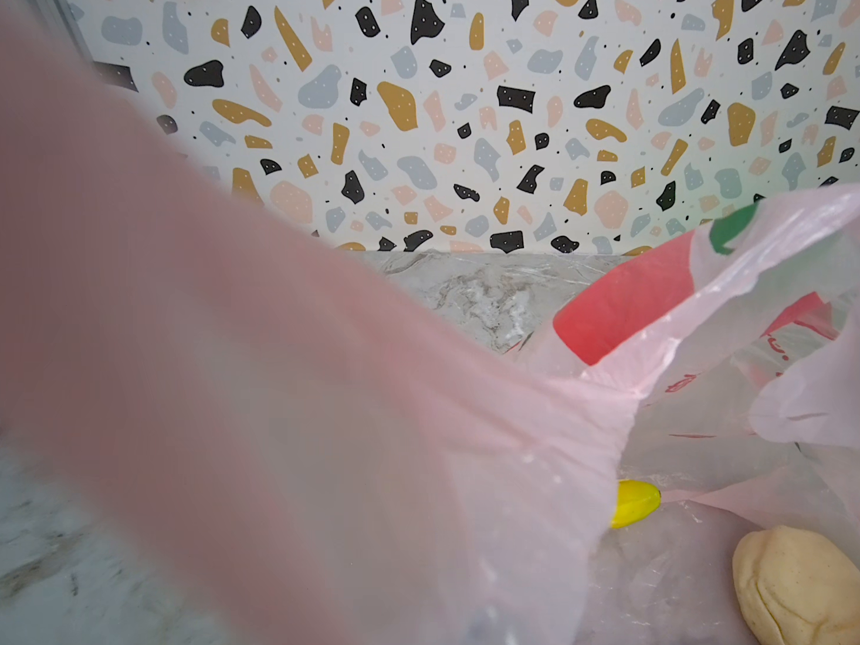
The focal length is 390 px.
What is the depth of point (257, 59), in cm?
48.1
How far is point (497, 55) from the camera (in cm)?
50.7
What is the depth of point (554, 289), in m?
0.56
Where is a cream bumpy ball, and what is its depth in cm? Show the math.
Location: (802, 608)
Edge pixels: (760, 643), (851, 561)
Span in the image = √((851 − 760)² + (643 − 561)²) = 122 px
Real span ≈ 7.4 cm
Depth = focal length × real span ÷ span in the image = 390 × 7.4 ÷ 122 = 23.7 cm
